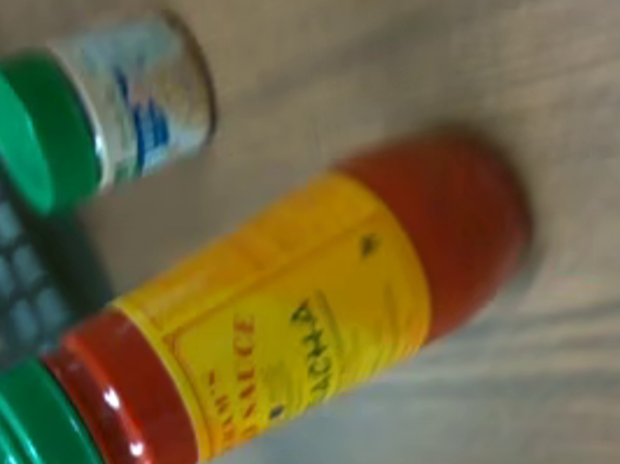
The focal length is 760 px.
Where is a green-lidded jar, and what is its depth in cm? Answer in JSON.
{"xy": [99, 103], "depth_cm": 31.1}
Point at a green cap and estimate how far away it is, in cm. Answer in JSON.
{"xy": [40, 129], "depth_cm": 29.9}
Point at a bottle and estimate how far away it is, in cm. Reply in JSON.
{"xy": [350, 276], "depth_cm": 19.2}
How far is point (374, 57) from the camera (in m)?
0.251
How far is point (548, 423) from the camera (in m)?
0.263
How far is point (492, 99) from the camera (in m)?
0.220
